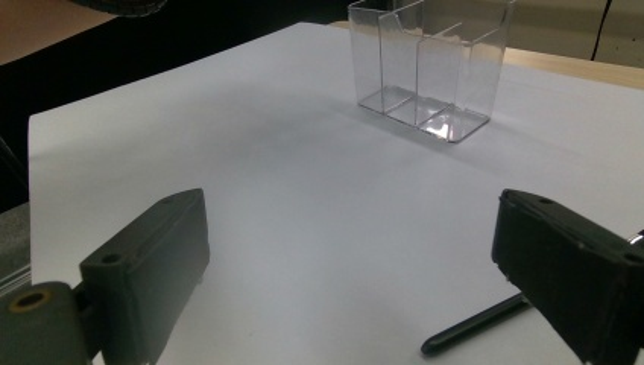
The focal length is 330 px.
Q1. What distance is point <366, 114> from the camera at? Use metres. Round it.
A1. roughly 0.34 metres

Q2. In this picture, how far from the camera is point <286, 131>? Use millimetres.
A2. roughly 341 millimetres

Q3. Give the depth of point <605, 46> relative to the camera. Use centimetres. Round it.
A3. roughly 116 centimetres

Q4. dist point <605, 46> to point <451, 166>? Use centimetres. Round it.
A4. roughly 135 centimetres

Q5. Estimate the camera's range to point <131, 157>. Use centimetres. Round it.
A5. roughly 35 centimetres

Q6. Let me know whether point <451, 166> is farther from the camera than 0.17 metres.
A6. yes

